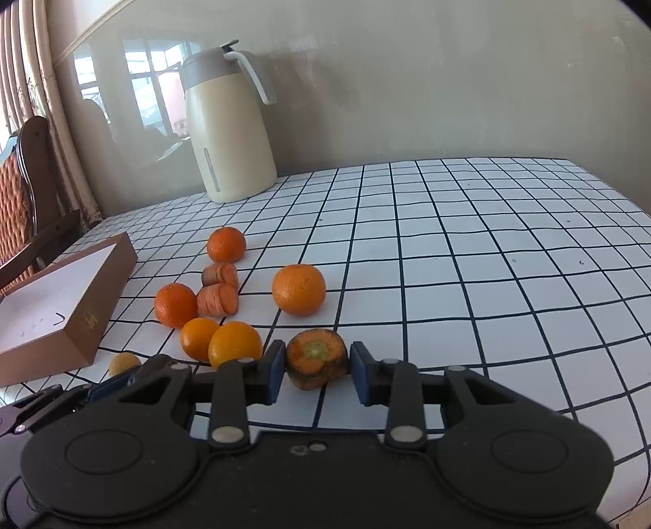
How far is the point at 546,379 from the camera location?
13.0 cm

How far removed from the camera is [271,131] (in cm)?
54.1

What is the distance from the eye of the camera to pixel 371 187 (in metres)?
0.42

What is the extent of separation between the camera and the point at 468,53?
0.38 meters

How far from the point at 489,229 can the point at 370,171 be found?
268 mm

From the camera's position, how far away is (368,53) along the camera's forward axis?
1.397 ft

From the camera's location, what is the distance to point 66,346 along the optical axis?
7.70 inches

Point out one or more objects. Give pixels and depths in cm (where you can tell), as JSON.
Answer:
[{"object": "wooden chair", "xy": [24, 183]}, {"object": "checked table", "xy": [488, 265], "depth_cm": 22.6}, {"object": "carrot chunk", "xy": [316, 358], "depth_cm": 13.4}]

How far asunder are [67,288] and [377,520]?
20.57 inches

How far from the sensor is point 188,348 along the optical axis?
0.19 m

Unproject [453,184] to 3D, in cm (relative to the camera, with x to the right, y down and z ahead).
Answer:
(18.8, -13.1, 38.4)

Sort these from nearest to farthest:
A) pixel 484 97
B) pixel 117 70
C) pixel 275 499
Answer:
pixel 275 499 → pixel 484 97 → pixel 117 70

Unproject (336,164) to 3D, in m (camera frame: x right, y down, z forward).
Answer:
(0.033, -0.217, 0.558)

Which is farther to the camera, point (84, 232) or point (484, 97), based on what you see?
point (84, 232)

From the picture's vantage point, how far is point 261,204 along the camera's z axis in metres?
0.46

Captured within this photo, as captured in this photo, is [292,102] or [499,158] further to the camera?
[292,102]

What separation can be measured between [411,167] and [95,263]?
1.715 feet

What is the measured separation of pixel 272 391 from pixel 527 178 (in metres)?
0.46
